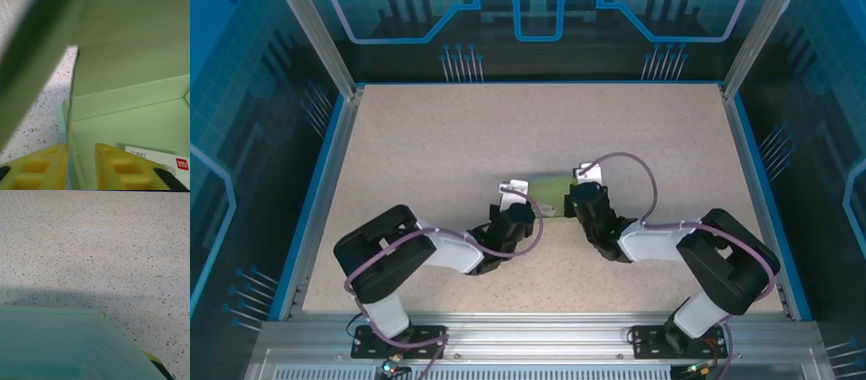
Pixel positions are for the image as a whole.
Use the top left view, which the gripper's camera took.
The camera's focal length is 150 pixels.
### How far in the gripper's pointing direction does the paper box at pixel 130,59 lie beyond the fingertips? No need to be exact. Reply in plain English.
Something like 0.04 metres.

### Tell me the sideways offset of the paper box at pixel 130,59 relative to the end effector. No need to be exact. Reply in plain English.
It comes to 0.03 metres to the right.

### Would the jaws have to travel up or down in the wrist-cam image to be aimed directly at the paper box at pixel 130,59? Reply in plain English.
Nudge it up.

